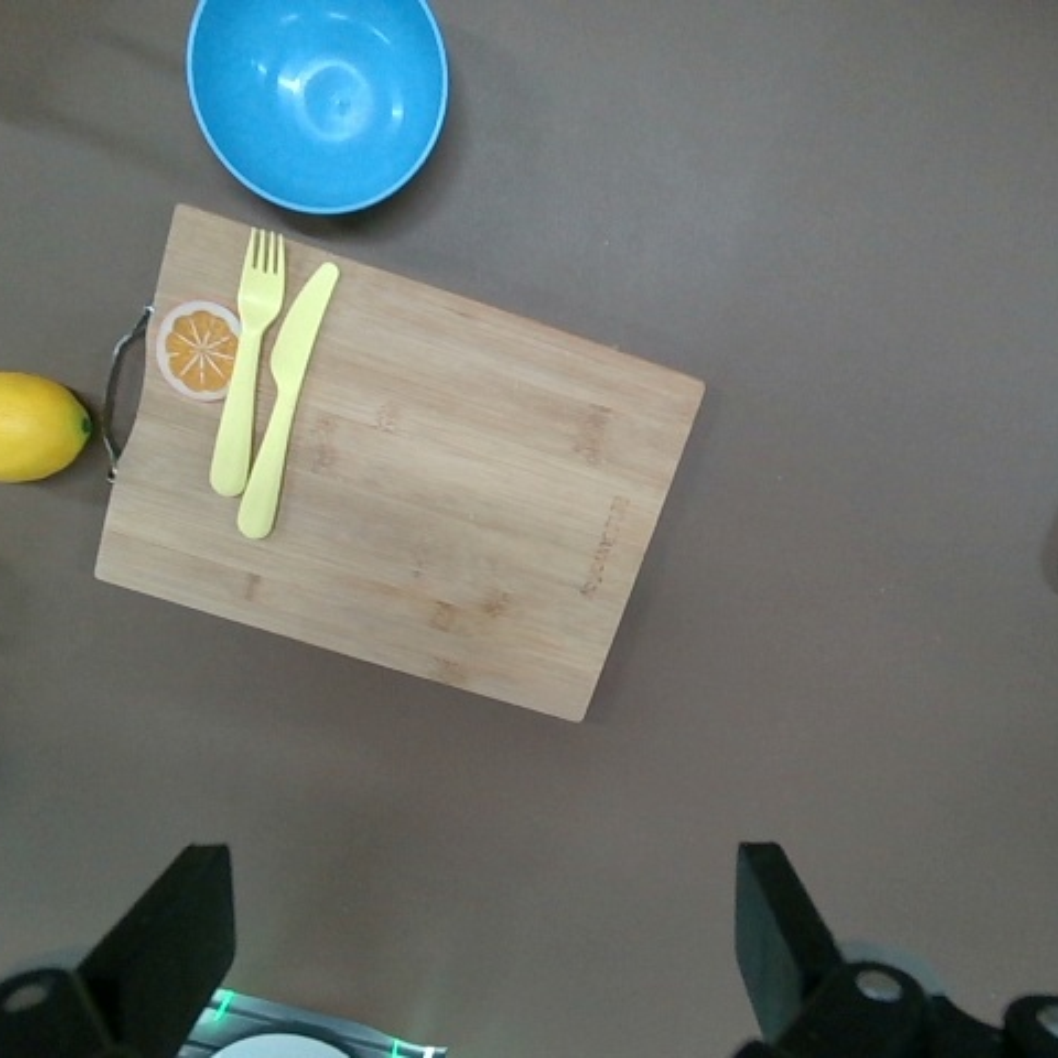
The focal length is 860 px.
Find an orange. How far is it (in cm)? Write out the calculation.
Position in the image: (197, 336)
Opposite edges: (187, 395), (204, 302)
Apparent size = √((204 − 187)² + (395 − 302)²) = 95 px
Actual size ≈ 5.6 cm
Distance from the camera = focal length × actual size ÷ apparent size = 860 × 5.6 ÷ 95 = 50.7 cm
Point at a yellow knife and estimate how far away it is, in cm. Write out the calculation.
Position in the image: (292, 353)
Opposite edges: (247, 537), (316, 273)
Apparent size = √((316 − 247)² + (537 − 273)²) = 273 px
Actual size ≈ 16.5 cm
Distance from the camera = focal length × actual size ÷ apparent size = 860 × 16.5 ÷ 273 = 52.0 cm
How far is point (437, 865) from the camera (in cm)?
59.7
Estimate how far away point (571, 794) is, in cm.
58.9
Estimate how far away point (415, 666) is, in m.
0.555
